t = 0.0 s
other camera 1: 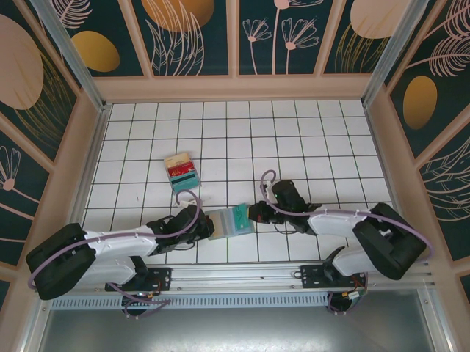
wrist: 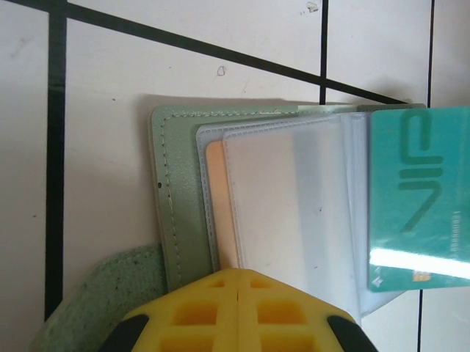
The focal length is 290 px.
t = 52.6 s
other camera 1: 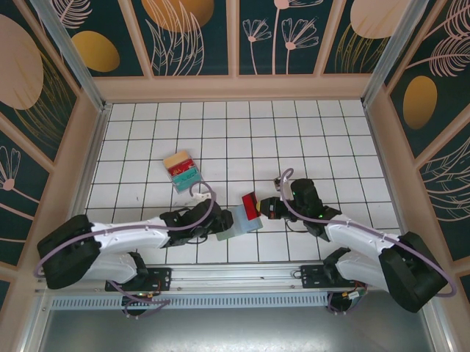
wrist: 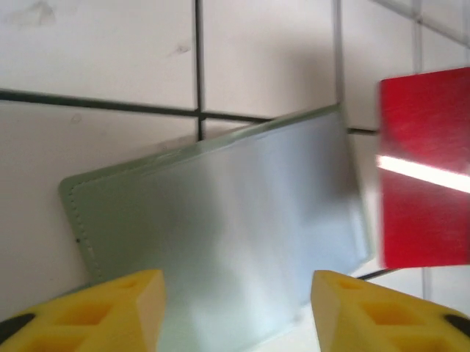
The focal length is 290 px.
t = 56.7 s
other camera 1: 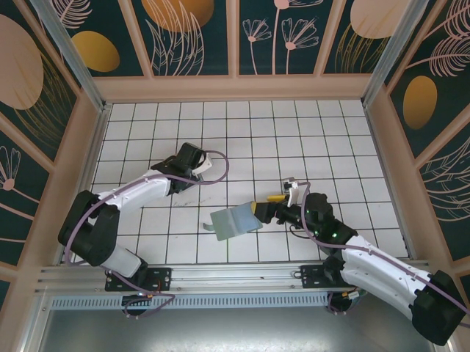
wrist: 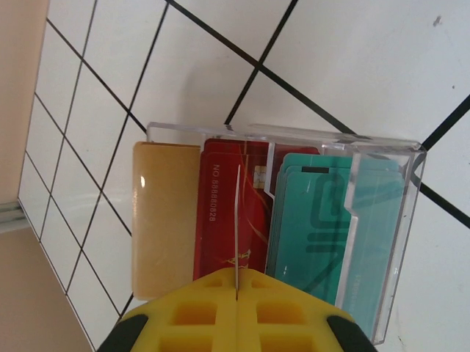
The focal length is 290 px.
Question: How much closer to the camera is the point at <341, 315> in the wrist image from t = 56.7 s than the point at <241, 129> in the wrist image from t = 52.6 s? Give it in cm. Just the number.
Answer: 8.2

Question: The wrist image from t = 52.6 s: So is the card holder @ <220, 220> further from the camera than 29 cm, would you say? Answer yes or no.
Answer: No

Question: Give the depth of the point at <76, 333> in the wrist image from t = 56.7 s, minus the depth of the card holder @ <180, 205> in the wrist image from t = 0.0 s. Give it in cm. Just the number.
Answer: 32.1

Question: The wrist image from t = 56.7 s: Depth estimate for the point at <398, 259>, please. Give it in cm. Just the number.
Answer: 14.0

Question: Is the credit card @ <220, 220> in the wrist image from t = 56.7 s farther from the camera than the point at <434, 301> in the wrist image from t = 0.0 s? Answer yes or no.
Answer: No

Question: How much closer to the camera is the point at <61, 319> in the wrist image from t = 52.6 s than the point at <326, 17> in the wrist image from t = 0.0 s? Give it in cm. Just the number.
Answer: 6.1

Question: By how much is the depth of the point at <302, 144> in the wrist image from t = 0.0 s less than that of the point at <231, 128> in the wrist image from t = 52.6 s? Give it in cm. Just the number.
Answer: 3.4

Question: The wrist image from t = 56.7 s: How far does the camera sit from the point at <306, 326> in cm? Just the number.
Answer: 6.1

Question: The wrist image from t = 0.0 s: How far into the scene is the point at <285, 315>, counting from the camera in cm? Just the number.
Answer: 7.3

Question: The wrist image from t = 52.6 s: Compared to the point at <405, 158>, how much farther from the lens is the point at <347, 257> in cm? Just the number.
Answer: 5.7

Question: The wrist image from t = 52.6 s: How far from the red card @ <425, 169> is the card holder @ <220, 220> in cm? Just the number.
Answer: 8.9

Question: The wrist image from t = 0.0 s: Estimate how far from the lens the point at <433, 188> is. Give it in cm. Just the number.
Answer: 12.7

